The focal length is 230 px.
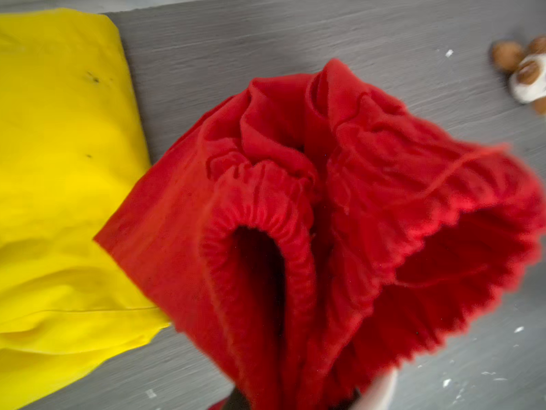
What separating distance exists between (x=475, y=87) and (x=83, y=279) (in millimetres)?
517

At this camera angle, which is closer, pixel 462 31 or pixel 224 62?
pixel 224 62

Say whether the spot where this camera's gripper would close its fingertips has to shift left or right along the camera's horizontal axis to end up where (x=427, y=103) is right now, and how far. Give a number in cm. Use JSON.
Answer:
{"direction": "right", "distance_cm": 20.6}

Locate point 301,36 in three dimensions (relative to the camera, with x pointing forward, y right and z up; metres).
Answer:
(0.274, 0.036, 0.194)

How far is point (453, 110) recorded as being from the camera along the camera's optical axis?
299 mm

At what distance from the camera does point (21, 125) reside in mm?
199

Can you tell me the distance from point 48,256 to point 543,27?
689 millimetres

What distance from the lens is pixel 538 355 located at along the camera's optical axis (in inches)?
12.69

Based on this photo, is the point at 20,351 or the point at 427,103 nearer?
the point at 20,351

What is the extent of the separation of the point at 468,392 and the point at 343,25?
496 millimetres

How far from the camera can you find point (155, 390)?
26.1cm

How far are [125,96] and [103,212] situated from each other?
0.350 ft

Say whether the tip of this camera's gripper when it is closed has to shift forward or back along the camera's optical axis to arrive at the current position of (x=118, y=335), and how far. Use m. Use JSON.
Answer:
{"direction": "forward", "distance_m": 0.126}

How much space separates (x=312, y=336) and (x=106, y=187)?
233mm

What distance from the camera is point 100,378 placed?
254 mm

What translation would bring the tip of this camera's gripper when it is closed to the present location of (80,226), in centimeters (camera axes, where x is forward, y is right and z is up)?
(12.5, -17.9, 3.1)

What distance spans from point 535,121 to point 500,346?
319 millimetres

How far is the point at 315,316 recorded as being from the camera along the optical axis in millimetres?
66

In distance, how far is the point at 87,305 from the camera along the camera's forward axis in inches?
8.64

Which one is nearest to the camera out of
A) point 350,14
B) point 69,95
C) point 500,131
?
point 69,95

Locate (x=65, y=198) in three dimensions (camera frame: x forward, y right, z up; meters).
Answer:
(0.216, -0.181, 0.006)

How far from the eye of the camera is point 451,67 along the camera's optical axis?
29.8 cm

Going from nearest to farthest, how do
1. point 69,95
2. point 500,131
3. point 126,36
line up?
point 69,95 < point 126,36 < point 500,131

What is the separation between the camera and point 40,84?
0.660 ft

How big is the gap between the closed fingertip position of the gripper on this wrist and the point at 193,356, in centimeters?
22.1

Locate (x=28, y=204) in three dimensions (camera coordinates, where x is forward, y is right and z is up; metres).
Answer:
(0.209, -0.203, 0.001)

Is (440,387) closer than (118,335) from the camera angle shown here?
No
